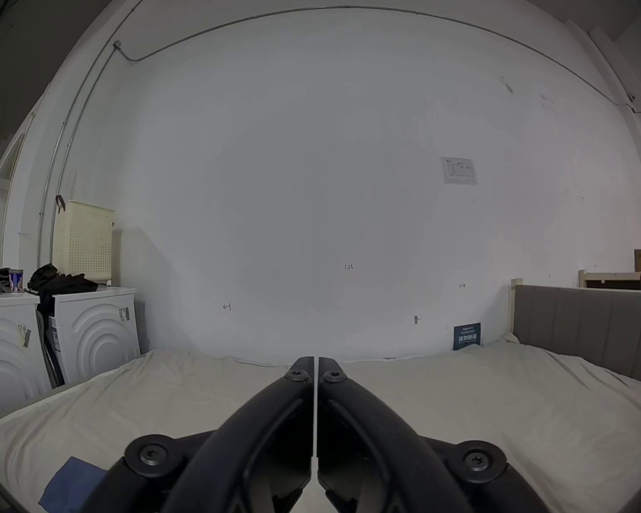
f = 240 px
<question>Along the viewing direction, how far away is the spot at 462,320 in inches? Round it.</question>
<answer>Its depth is about 43 inches.</answer>
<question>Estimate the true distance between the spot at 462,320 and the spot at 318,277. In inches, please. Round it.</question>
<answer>Best guess: 32 inches.</answer>
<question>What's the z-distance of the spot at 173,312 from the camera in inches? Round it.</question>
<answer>It's 47 inches away.</answer>
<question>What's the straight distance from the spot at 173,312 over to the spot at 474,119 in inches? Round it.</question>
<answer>Straight line: 88 inches.</answer>
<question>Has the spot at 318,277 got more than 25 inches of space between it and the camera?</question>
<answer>yes</answer>
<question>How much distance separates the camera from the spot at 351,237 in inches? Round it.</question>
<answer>It's about 46 inches away.</answer>
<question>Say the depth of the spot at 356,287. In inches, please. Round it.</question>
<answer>It's about 45 inches away.</answer>
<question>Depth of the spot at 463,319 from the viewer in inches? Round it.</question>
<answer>Somewhere near 43 inches.</answer>
